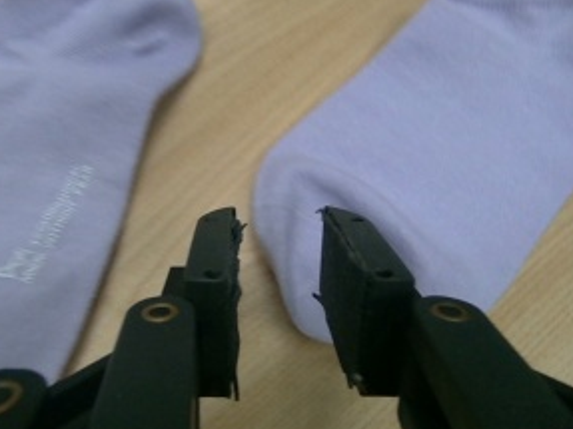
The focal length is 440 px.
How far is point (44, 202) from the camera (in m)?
0.137
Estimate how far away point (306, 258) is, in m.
0.113
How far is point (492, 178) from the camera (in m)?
0.147
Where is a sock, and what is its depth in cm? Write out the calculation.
Pixel: (452, 144)
Endpoints: (376, 55), (544, 226)
Size in the image = sqrt((544 - 376)^2 + (226 - 55)^2) = 240 px
Actual size ≈ 8.4 cm
Distance from the camera = focal length * actual size / size in the image = 440 * 8.4 / 240 = 15.4 cm
